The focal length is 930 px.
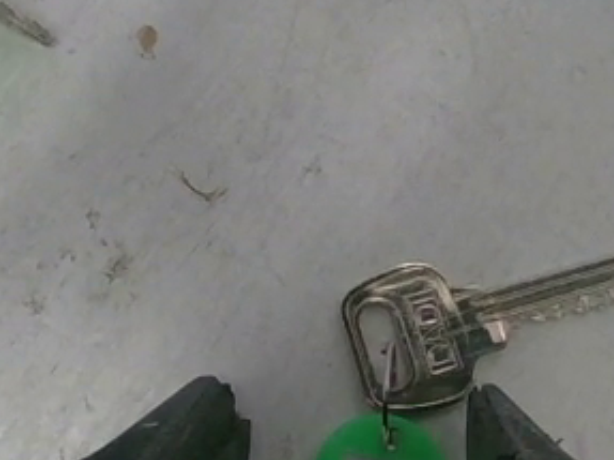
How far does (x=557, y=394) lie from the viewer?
15.6cm

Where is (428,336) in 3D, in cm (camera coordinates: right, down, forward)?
(2.1, 1.8, 15.6)

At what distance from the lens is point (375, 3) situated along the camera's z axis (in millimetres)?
172

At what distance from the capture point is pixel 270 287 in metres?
0.158

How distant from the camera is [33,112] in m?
0.164

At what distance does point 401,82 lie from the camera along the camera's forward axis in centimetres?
16.9

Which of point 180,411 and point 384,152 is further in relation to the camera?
point 384,152

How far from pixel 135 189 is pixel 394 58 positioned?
52 mm

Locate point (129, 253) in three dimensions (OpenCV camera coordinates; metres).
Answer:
(-0.029, 0.004, 0.159)

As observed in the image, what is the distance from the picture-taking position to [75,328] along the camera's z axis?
15.5cm

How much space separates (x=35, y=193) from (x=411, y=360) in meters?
0.069

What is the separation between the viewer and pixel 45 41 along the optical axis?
0.167 metres

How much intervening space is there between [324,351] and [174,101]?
0.051 m

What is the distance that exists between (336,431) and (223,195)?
0.045m

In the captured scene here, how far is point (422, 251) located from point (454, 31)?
0.042m

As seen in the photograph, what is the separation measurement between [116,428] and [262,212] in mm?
43

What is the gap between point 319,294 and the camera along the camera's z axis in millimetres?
158

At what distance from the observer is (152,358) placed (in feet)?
0.507

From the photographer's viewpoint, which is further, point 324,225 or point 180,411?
point 324,225

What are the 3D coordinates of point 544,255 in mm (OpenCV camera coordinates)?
(42, 5, 162)

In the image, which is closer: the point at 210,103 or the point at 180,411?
the point at 180,411
